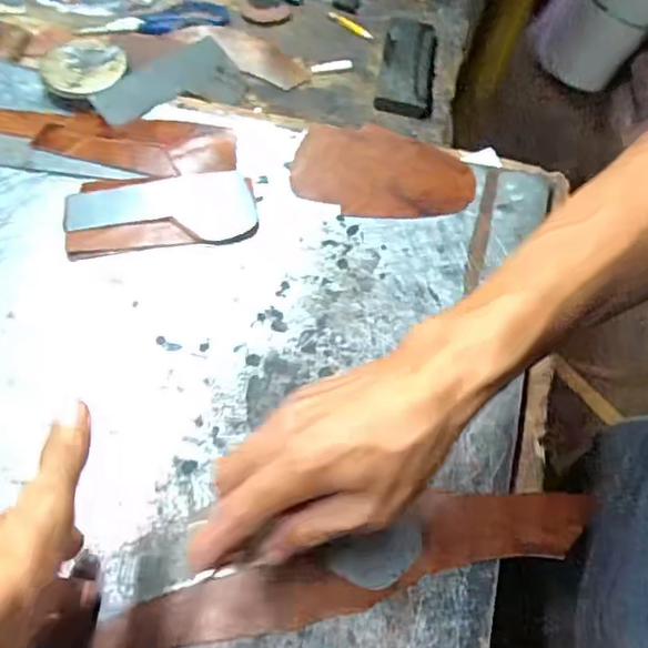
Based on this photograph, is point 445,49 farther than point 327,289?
Yes

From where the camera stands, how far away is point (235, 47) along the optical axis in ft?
2.116

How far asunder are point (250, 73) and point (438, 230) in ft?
0.899

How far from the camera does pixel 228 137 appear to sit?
0.565 metres

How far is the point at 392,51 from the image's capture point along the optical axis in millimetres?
670

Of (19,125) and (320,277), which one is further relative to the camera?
(19,125)

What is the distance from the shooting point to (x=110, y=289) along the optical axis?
479mm

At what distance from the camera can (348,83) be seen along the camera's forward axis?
25.95 inches

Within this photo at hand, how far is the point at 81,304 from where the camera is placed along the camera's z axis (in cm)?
47.1

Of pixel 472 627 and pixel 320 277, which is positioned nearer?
pixel 472 627

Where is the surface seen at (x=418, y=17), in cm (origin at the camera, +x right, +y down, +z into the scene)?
(10.7, -34.8, 73.2)

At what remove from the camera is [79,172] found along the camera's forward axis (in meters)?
0.532

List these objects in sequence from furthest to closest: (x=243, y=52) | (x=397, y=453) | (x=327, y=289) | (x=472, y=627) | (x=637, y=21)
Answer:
(x=637, y=21), (x=243, y=52), (x=327, y=289), (x=472, y=627), (x=397, y=453)

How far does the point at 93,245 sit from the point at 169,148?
0.376 feet

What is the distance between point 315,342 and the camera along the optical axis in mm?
463

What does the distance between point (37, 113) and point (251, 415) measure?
35.4 cm

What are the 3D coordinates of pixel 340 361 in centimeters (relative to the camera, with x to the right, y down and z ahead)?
(1.1, 2.6, 45.5)

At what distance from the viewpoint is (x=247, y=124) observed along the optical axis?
1.907ft

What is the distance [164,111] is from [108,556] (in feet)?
1.261

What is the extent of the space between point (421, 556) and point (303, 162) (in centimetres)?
33.1

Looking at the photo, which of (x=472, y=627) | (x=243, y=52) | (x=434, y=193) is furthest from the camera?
(x=243, y=52)

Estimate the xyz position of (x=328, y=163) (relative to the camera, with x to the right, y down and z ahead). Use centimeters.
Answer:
(0.4, -13.6, 54.9)
